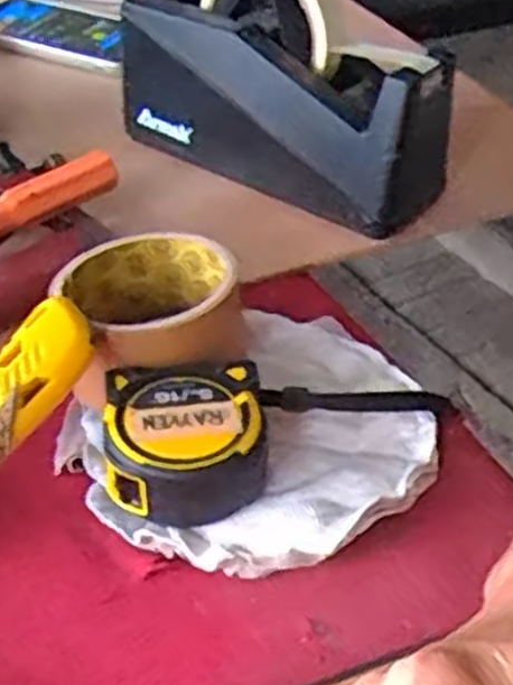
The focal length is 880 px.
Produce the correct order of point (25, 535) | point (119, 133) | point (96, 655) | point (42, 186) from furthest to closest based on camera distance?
point (119, 133) > point (42, 186) > point (25, 535) > point (96, 655)

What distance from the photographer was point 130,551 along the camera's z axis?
35.4 centimetres

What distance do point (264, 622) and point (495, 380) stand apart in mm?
1413

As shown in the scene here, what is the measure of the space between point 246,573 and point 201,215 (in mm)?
270

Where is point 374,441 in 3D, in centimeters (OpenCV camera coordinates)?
(5.2, 4.4, 39.0)

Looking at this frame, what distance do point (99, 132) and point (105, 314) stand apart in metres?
0.230

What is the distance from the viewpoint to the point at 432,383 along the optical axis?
5.397ft

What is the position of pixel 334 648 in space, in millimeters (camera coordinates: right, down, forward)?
(28, 112, 321)

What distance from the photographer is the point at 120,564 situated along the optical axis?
349 millimetres

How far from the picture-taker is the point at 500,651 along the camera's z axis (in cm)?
23.4

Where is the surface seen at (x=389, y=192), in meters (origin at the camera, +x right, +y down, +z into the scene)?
(0.073, -0.083, 0.500)

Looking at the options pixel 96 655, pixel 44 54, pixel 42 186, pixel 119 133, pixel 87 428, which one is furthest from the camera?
pixel 44 54

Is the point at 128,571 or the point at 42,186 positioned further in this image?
the point at 42,186

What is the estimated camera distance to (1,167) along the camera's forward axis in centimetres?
52.4

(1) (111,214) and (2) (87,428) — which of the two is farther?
(1) (111,214)

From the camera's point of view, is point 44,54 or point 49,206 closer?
point 49,206

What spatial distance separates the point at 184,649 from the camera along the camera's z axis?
0.319m

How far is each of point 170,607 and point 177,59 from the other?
1.163 feet

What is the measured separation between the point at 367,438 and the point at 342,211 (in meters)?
0.168

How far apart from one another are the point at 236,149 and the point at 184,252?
13.0 cm

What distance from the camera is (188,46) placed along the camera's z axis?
54.6cm

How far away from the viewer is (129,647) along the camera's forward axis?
319 mm

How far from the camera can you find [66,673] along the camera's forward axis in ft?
1.017
